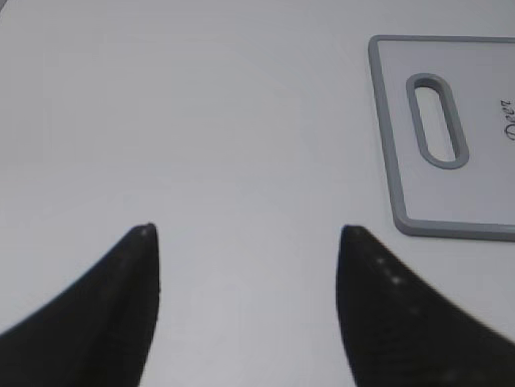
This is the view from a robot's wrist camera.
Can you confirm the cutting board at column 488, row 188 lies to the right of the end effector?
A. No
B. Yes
B.
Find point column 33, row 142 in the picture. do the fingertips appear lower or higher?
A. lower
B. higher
A.
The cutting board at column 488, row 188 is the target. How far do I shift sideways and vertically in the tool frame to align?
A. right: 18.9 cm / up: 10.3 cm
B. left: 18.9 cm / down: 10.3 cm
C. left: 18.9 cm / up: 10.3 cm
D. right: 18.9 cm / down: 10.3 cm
D.
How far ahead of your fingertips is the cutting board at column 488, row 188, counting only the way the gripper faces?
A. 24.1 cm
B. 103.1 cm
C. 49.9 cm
A.
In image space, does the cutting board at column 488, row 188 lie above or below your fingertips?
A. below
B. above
B.
